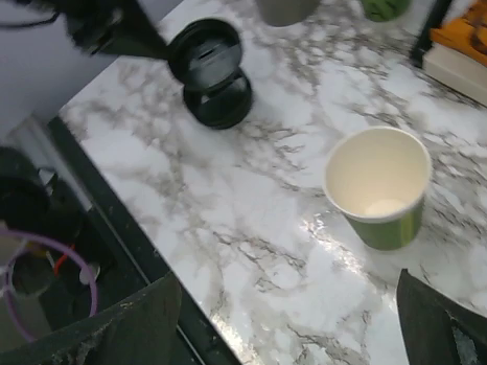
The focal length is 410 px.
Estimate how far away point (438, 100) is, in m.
0.476
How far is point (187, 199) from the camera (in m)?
0.528
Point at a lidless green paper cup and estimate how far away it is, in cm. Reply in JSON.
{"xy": [378, 169], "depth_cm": 35.7}
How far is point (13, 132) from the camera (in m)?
0.706
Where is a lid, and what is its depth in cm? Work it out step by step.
Position in the image: (207, 51)
Opposite edges: (182, 80), (234, 28)
Size in the image = √((234 - 182)² + (80 - 28)²) = 74 px
Actual size ≈ 8.4 cm
Distance from the camera = focal length × actual size / size in the image = 410 × 8.4 / 74 = 46.5 cm
